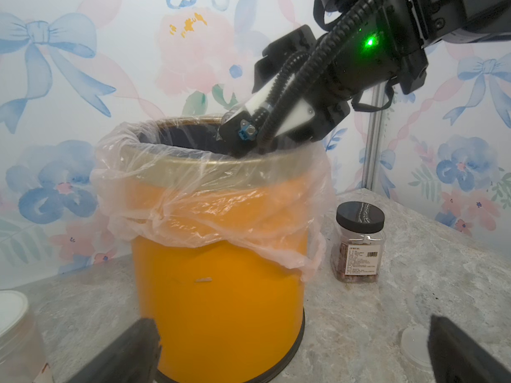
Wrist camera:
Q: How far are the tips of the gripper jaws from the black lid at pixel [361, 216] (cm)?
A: Looks like 41 centimeters.
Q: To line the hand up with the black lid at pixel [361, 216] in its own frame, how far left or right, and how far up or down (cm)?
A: It's 12 centimeters right and 20 centimeters down in the gripper's frame.
